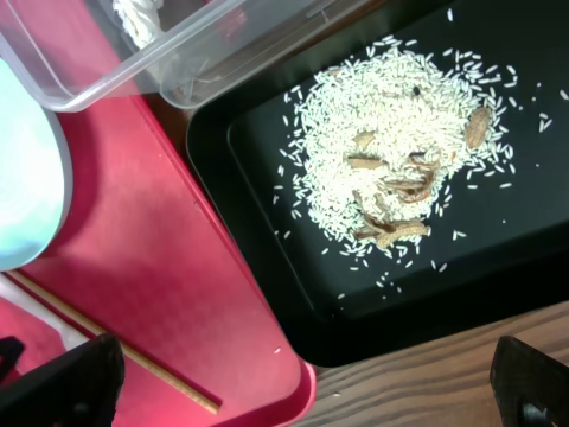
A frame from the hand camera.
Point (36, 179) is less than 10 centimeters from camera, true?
no
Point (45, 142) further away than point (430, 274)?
yes
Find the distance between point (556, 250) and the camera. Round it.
23 centimeters
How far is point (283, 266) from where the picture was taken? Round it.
28 centimeters
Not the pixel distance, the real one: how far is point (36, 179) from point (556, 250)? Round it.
38 centimeters
